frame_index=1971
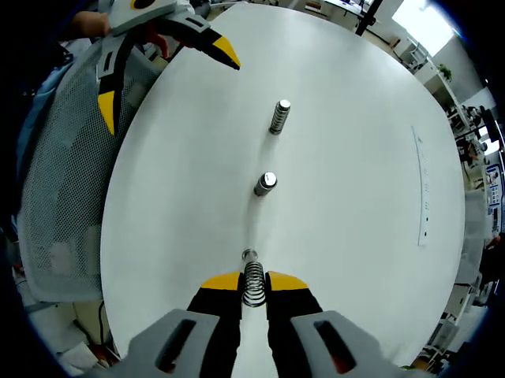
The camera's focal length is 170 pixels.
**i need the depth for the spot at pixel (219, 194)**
18.8 centimeters

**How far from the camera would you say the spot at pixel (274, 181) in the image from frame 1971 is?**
13.6 centimeters

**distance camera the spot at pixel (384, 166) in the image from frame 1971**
21.8 centimeters

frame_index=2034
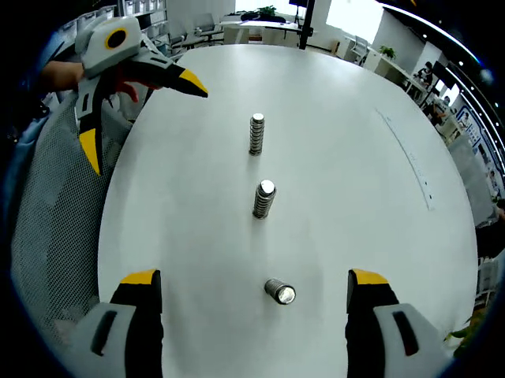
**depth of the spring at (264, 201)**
13.3 centimeters

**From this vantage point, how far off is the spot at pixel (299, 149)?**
21.9 centimeters

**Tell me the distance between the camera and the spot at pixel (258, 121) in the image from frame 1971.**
20.6 centimeters

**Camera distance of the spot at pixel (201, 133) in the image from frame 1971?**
19.7 centimeters

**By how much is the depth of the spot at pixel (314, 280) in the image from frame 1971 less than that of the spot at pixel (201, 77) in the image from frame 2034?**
12.1 centimeters

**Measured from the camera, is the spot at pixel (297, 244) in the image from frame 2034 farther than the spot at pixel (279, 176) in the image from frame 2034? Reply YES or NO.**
NO

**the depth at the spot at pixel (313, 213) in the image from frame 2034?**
18.0 centimeters

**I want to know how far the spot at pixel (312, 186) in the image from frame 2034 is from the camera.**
19.5 centimeters

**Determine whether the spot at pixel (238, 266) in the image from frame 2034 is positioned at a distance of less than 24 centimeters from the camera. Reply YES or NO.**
YES

